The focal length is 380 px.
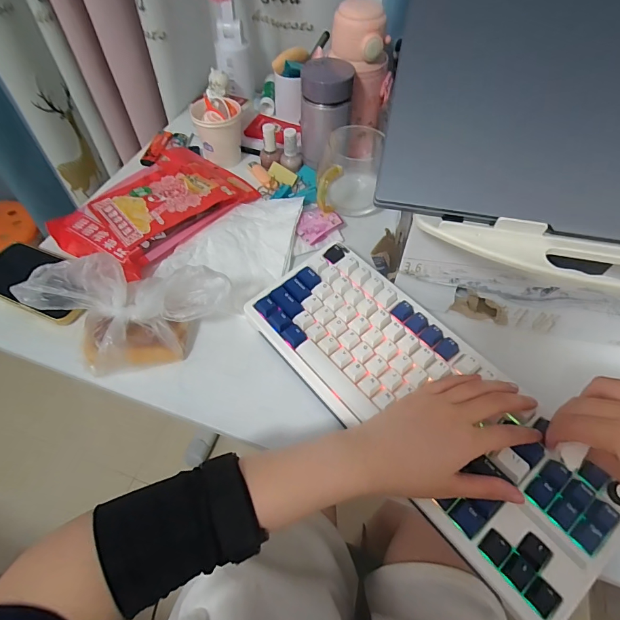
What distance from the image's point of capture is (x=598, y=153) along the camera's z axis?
38.7cm

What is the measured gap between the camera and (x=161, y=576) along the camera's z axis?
0.756 feet

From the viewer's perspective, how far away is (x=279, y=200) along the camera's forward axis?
52.7 centimetres

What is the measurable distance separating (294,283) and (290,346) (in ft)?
0.250

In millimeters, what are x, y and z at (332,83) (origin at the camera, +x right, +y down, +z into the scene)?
(28, -283, 473)

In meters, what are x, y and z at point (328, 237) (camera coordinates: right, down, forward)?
(0.024, -0.094, 0.492)

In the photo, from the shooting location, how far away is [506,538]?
285 millimetres

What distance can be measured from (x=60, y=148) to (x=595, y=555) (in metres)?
1.035

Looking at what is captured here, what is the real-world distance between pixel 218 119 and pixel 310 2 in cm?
23.4

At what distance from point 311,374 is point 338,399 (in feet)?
0.125

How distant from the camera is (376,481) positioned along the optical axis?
0.270 meters

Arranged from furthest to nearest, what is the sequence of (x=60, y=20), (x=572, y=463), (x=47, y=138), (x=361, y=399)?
1. (x=47, y=138)
2. (x=60, y=20)
3. (x=361, y=399)
4. (x=572, y=463)

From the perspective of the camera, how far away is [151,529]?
23.4 cm

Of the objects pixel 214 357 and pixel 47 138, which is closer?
pixel 214 357

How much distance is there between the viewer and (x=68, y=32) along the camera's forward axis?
60.7cm

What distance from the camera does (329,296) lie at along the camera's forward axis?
0.404 metres

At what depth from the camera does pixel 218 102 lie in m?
0.540

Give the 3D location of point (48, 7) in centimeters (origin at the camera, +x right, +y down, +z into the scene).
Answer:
(-41.5, -48.0, 60.1)

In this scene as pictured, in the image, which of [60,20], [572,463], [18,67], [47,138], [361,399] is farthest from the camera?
[47,138]

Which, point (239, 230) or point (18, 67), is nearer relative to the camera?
point (239, 230)

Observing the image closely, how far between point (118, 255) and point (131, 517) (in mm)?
300

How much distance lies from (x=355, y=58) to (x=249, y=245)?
0.284 metres

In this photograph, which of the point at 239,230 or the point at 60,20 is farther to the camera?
the point at 60,20
